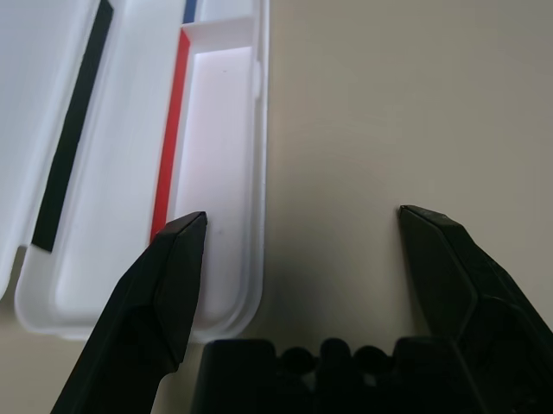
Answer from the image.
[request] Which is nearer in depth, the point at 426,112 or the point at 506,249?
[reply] The point at 506,249
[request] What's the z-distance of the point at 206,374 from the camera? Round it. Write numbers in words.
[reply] Six centimetres
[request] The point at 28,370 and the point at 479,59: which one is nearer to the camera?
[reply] The point at 28,370
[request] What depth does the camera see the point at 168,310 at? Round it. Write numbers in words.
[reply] Nine centimetres
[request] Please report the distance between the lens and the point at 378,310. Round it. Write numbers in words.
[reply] Eleven centimetres
